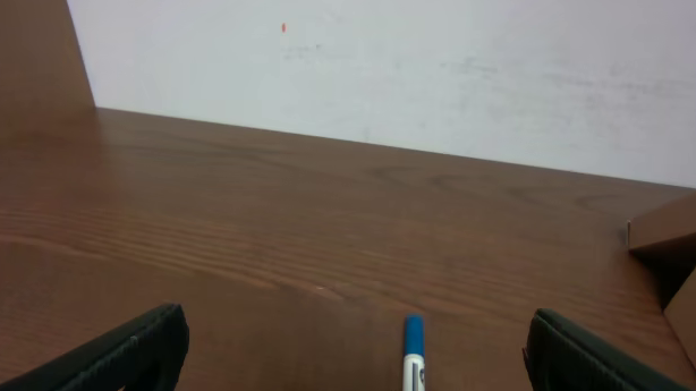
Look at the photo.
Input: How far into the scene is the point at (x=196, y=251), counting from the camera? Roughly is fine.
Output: 37 centimeters
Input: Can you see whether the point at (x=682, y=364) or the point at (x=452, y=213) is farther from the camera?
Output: the point at (x=452, y=213)
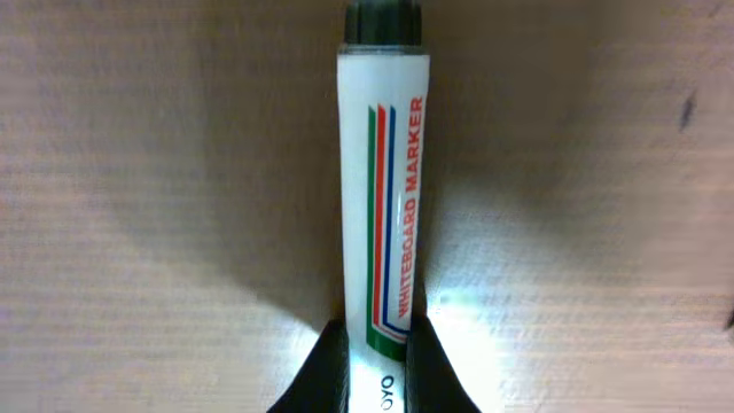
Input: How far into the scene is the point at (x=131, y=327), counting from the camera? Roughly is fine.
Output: 9 centimeters
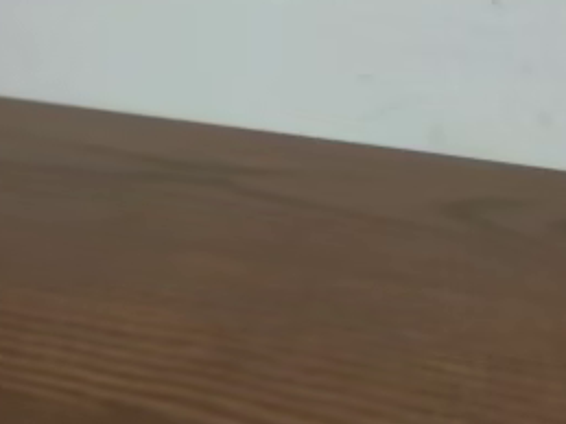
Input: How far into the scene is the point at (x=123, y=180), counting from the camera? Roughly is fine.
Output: 57 centimeters
